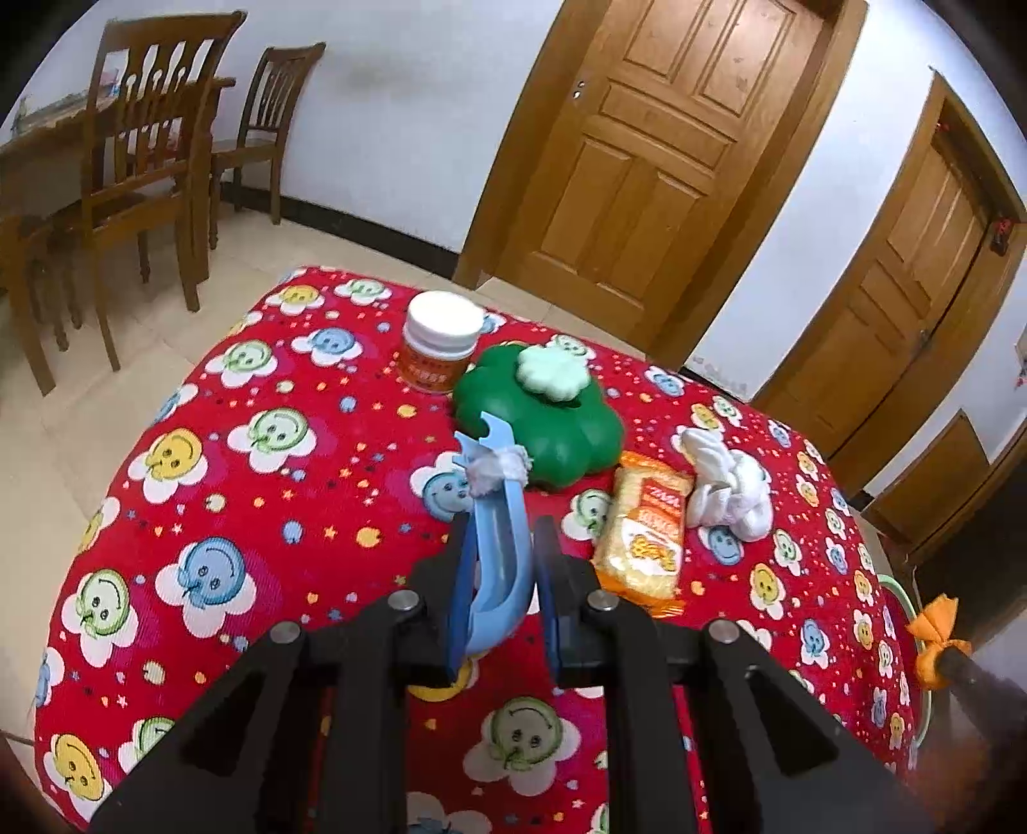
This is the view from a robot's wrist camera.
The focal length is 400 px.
Can I get the width of the white-lidded jar (metres)? Answer: 0.04
How far is the red flowered cloth at (273, 491) located from the snack packet at (640, 551) (metres)? Answer: 0.15
Measure the white-lidded jar at (443, 323) to the white tissue at (732, 493), straight line. I need it in metres. Answer: 0.18
Please report the distance between the lens and the snack packet. I need it in metres. Answer: 0.16
